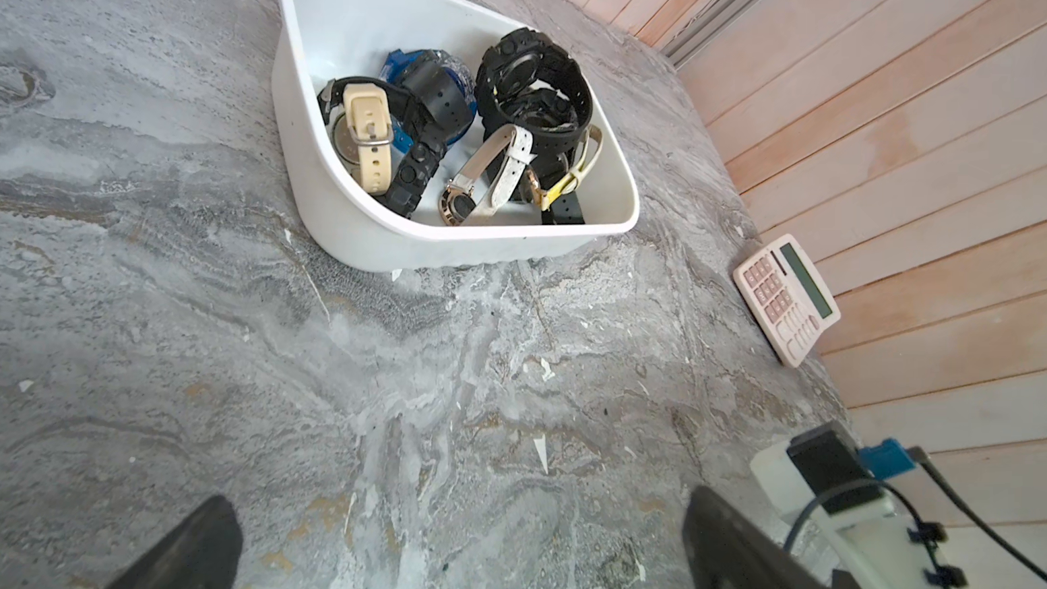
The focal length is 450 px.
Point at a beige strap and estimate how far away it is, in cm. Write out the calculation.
Position in the image: (362, 97)
Edge pixels: (362, 84), (381, 192)
Apparent size = sqrt((381 - 362)^2 + (192 - 84)^2) = 110 px
Physical size: about 4.9 cm
Depth = focal length * physical size / apparent size = 450 * 4.9 / 110 = 20.0 cm
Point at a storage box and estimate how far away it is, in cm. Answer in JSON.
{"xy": [358, 10], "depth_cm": 26.7}
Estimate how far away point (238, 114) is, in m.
0.242
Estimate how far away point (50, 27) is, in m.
0.205
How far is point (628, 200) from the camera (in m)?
0.318
